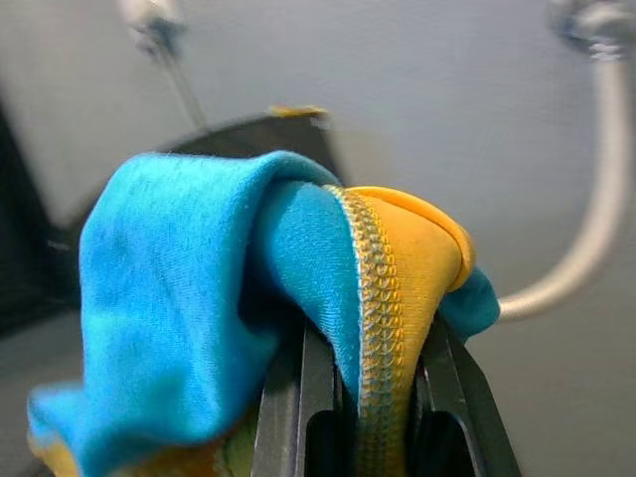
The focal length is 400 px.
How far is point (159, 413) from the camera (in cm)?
8.0
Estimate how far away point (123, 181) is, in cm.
10.6
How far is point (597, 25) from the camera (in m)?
0.388
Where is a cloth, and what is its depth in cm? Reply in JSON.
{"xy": [200, 247], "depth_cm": 7.7}
